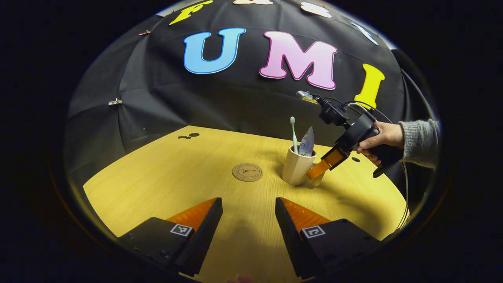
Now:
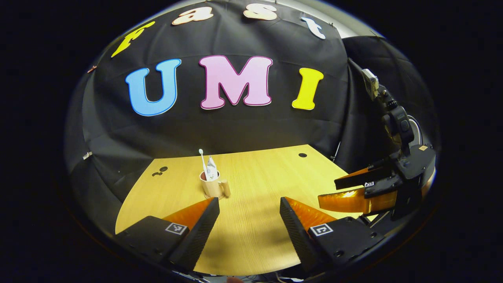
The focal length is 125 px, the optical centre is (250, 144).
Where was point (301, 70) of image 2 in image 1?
[364, 65]
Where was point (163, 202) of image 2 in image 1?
[171, 164]
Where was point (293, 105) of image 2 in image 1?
[355, 99]
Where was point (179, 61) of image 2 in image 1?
[243, 30]
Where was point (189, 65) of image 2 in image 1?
[253, 35]
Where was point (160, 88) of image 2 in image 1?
[219, 50]
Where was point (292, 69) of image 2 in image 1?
[355, 62]
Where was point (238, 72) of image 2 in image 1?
[303, 50]
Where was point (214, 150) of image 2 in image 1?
[258, 130]
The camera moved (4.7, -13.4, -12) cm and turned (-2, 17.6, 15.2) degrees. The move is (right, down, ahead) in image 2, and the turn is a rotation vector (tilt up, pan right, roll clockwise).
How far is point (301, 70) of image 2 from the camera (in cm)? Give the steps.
Match in image 1: (364, 65)
Lens distortion: too large to triangulate
Estimated depth: about 55.2 cm
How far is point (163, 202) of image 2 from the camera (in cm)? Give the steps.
Match in image 1: (171, 164)
Lens distortion: too large to triangulate
Estimated depth: about 37.5 cm
